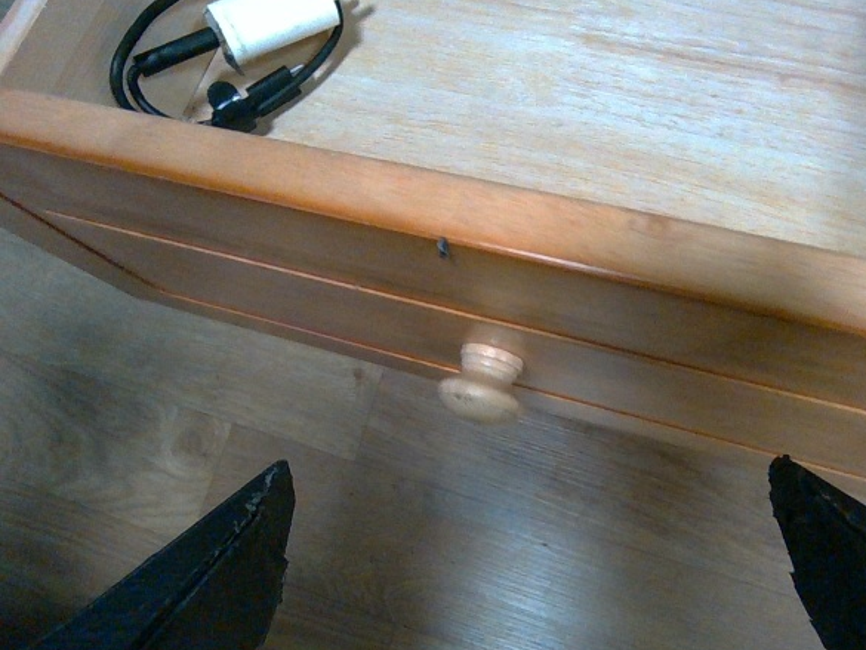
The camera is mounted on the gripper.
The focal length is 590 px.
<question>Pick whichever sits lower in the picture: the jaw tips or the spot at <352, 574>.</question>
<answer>The spot at <352, 574></answer>
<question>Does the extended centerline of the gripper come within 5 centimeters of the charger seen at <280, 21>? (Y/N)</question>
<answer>N</answer>
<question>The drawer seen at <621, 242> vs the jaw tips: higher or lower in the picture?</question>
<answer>Higher</answer>
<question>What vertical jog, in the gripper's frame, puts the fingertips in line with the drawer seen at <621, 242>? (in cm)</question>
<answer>Up: 3.5 centimeters</answer>
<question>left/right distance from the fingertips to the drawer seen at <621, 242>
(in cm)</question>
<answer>Right: 1.7 centimeters</answer>
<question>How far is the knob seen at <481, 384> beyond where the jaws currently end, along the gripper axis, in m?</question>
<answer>Around 0.055 meters</answer>
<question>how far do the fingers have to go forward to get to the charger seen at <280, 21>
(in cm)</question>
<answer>Around 18.6 centimeters</answer>
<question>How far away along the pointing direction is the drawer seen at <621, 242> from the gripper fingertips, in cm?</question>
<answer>Around 1.9 centimeters</answer>
